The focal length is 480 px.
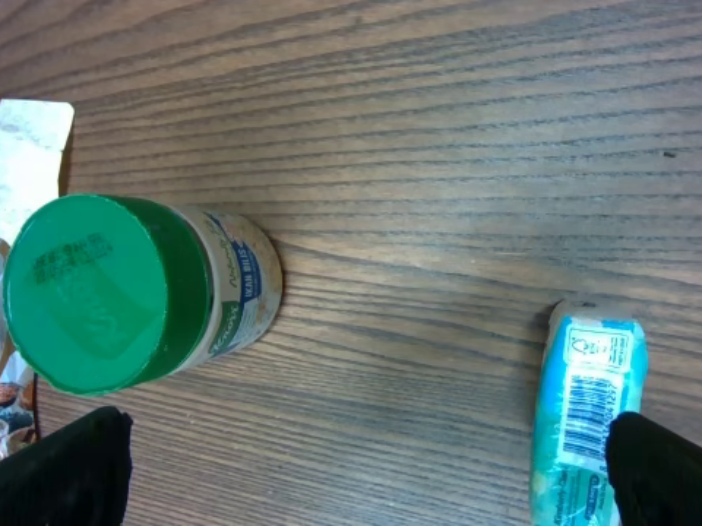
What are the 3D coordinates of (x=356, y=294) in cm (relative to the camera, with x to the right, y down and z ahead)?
(0.3, 1.4, 21.7)

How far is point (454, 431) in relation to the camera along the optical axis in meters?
0.20

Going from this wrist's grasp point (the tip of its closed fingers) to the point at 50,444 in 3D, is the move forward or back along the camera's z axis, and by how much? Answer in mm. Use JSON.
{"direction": "back", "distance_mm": 17}

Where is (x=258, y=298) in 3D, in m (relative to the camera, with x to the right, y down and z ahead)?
(-0.038, 0.015, 0.198)

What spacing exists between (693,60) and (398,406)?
186mm

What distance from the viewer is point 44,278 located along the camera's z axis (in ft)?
0.53

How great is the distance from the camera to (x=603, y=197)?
0.18 metres

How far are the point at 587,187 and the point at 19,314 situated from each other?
213 mm

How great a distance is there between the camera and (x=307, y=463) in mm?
225

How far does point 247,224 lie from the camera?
0.21m

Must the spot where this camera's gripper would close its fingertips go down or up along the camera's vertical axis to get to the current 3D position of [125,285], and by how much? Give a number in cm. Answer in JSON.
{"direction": "up", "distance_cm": 2.7}

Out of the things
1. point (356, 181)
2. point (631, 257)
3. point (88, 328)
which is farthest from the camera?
point (356, 181)

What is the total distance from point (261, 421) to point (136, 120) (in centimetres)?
16.6

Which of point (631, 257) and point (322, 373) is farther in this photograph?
point (322, 373)

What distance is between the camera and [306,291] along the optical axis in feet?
0.73

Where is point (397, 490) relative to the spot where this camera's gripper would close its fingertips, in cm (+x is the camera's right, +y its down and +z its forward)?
(1.5, 6.8, 11.8)

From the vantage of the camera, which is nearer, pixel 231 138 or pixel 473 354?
pixel 473 354

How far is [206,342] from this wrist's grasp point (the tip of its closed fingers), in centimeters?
9.9

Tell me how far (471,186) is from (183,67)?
0.16 m

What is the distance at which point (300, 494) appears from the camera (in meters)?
0.23

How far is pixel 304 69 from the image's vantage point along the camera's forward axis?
0.22 meters

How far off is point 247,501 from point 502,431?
12.9 cm

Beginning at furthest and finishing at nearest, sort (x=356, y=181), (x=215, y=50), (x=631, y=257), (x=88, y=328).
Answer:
1. (x=215, y=50)
2. (x=356, y=181)
3. (x=631, y=257)
4. (x=88, y=328)

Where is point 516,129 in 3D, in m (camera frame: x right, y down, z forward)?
(0.070, -0.056, 0.195)

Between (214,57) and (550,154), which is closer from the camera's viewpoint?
(550,154)

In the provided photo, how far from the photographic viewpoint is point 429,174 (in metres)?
0.21

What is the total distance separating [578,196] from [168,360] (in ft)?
0.54
